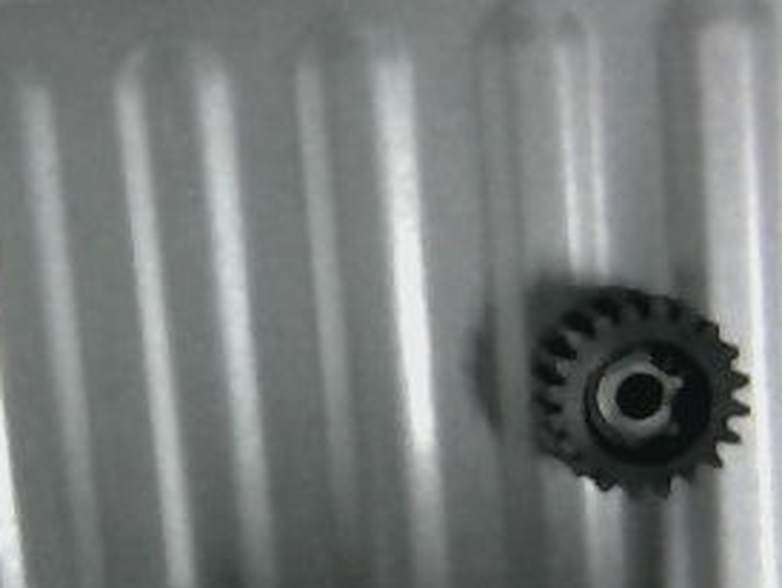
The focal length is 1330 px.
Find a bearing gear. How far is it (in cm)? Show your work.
Location: (637, 381)
Edge pixels: (537, 391), (740, 391)
Size in the image = 740 − 537 = 203 px
True size ≈ 2.1 cm
Depth = focal length × true size / size in the image = 1330 × 2.1 / 203 = 13.8 cm
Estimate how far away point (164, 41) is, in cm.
14.9
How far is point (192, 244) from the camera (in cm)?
15.2
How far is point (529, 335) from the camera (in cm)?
15.1
